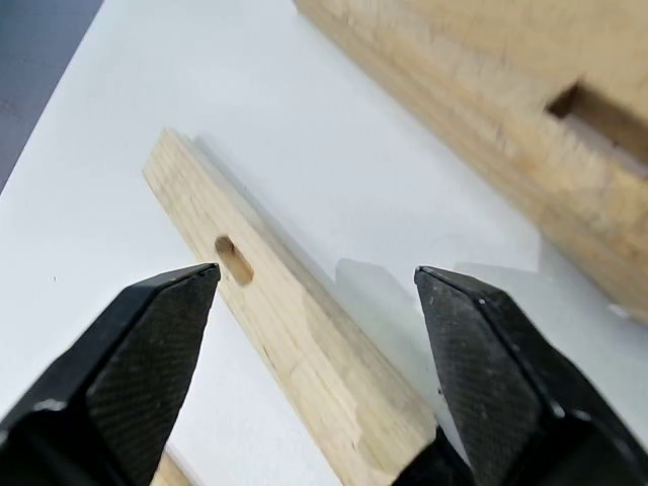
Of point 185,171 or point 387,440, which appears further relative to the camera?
point 185,171

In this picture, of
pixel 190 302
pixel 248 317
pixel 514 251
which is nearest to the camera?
pixel 190 302

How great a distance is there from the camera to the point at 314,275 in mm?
137

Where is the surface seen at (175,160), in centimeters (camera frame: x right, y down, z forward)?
(-8.2, -5.5, 17.2)

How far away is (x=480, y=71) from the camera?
10.2 centimetres

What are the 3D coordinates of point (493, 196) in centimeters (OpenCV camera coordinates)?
(6.4, -2.3, 11.5)

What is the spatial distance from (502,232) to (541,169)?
0.026 m

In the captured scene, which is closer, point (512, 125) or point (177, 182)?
point (512, 125)

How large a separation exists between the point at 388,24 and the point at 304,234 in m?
0.092

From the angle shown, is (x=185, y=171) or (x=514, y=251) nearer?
(x=514, y=251)

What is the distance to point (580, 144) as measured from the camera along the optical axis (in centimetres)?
8.7

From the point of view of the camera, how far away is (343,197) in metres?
0.143

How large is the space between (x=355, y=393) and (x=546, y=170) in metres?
0.092

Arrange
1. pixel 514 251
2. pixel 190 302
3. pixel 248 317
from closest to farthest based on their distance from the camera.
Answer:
1. pixel 190 302
2. pixel 514 251
3. pixel 248 317

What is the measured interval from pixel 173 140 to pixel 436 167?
0.469 ft

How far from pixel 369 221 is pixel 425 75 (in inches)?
2.26

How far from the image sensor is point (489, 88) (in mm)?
99

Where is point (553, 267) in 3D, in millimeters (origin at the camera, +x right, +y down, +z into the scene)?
(77, 3, 103)

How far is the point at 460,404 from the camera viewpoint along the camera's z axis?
73 mm

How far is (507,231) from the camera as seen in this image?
4.34 inches

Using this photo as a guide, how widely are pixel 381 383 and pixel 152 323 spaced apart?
75 millimetres

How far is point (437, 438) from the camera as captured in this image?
0.095 m

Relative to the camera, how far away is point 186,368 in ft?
0.260
